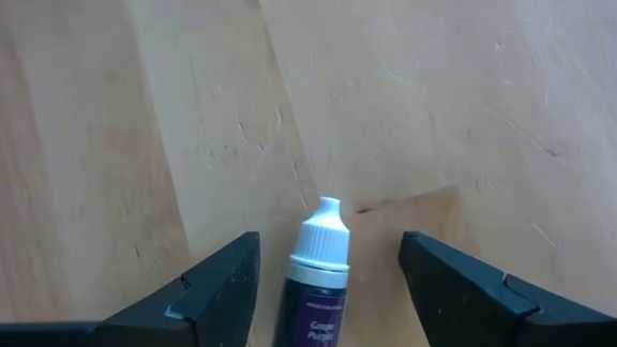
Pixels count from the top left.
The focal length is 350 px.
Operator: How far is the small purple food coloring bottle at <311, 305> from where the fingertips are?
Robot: It's 2.3 cm.
